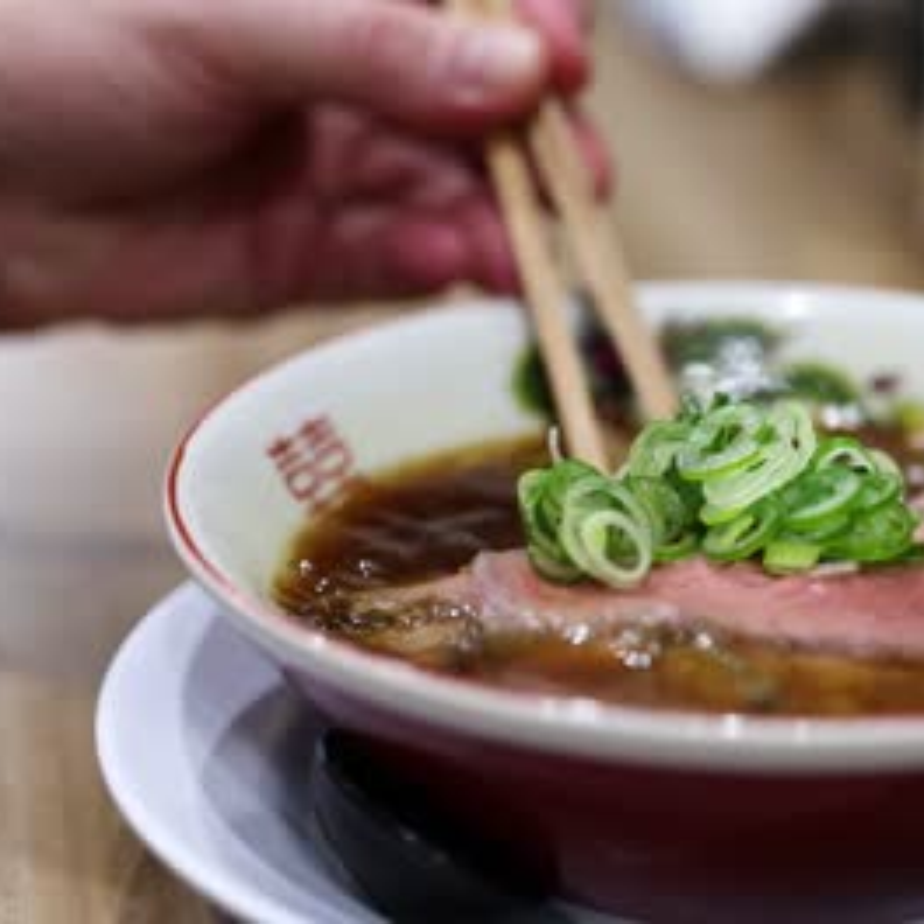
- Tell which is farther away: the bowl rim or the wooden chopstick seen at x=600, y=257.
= wooden chopstick
